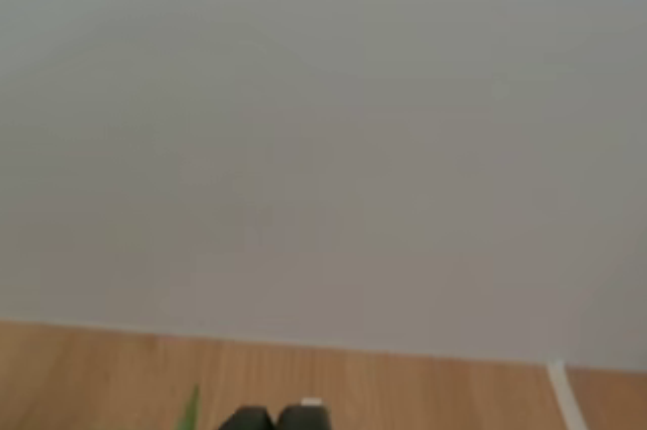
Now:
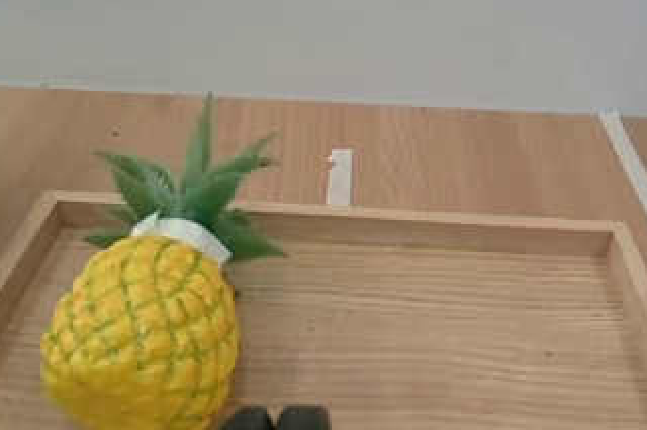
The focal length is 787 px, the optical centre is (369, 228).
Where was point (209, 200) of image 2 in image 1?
out of view
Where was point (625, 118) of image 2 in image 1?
[570, 368]
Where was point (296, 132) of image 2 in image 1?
[270, 378]
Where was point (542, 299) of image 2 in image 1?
out of view
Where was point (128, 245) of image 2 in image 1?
out of view
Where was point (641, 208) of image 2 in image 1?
out of view
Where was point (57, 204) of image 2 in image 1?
out of view
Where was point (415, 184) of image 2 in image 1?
out of view
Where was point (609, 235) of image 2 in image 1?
out of view
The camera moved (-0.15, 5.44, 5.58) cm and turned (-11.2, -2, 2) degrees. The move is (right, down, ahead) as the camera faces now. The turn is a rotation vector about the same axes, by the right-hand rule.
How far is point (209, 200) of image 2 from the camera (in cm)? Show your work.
Match in image 1: out of view, so can't triangulate
Estimated depth ~ 28.9 cm
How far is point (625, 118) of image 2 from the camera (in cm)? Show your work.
Match in image 1: (570, 368)
Lens distortion: small
Without the rotation = (570, 368) rotated by (11.2, 2, -2) degrees = (599, 206)
Disparity in y = 206 - 118 = 88 px
Pixels from centre = 206 - 228 = -22 px
Depth = (focal length * move down - pixels from centre * move ahead) / disparity = (787 * 5.44 - (-22) * 5.58) / 88 = (4281.28 - (-122.76)) / 88 = 4404.04 / 88 = 50.0 cm
